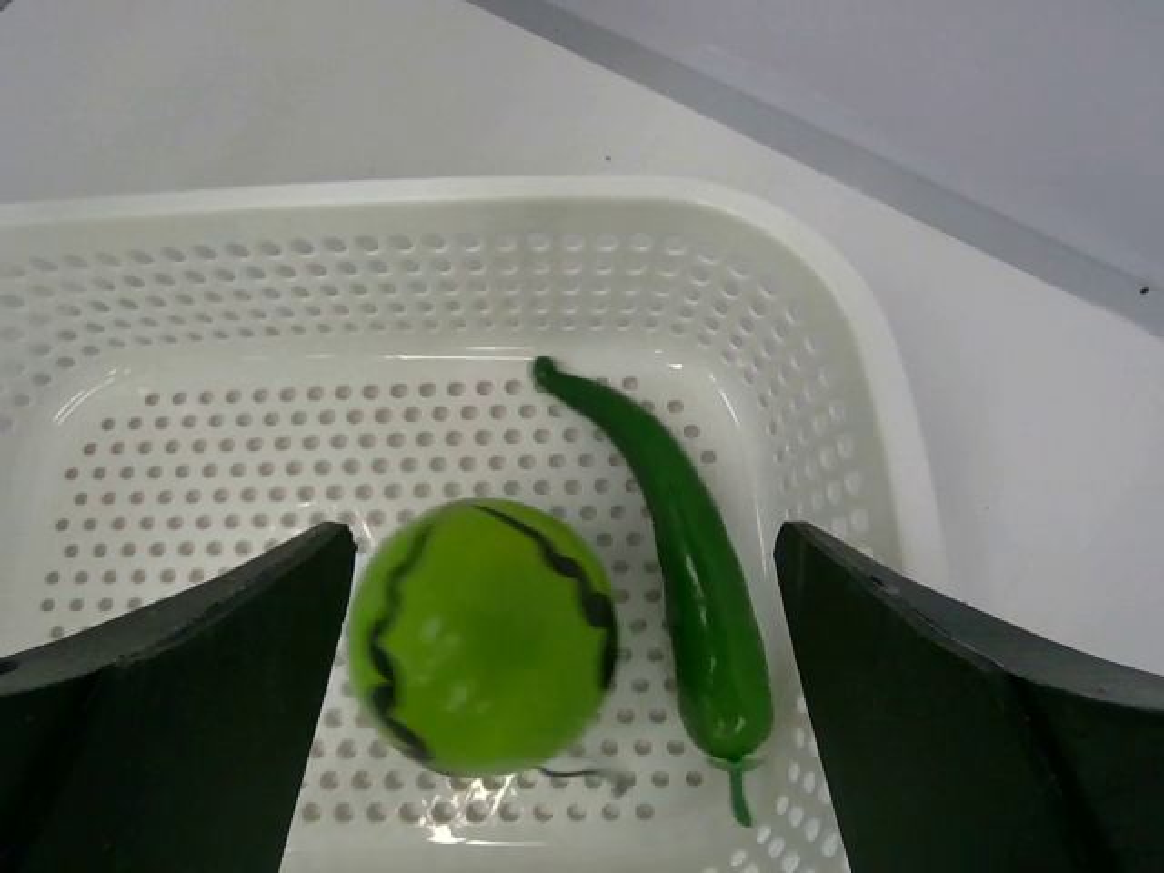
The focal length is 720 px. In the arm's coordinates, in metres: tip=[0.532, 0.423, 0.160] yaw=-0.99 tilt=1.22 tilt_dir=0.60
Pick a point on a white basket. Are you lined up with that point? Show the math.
White basket: pixel (237, 237)
Where the gripper would land if lowered straight down: (581, 609)
Gap right in the picture ≈ -0.115 m
Gap up in the picture ≈ 0.115 m
Picture right, in the arm's axes = (cos(yaw), sin(yaw)) = (cos(-0.99), sin(-0.99)) = (0.549, -0.836)
Picture up, in the arm's axes = (-sin(yaw), cos(yaw)) = (0.836, 0.549)
Move = gap right × picture right + gap up × picture up = -0.115 × (0.549, -0.836) + 0.115 × (0.836, 0.549) = (0.033, 0.159) m
Target = tip + move = (0.532, 0.423) + (0.033, 0.159) = (0.565, 0.582) m
Length of the move = √(0.033² + 0.159²) = 0.162 m
Lined up (within 0.02 m)? 0.162 ≥ 0.02, so no
